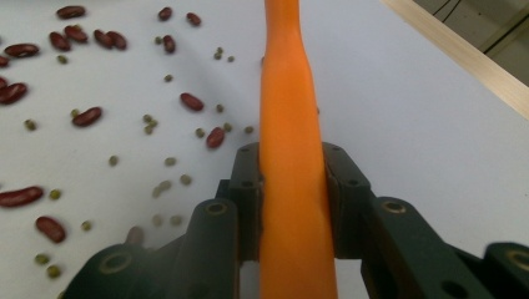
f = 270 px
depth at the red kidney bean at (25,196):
4.8 in
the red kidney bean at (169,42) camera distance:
7.3 in
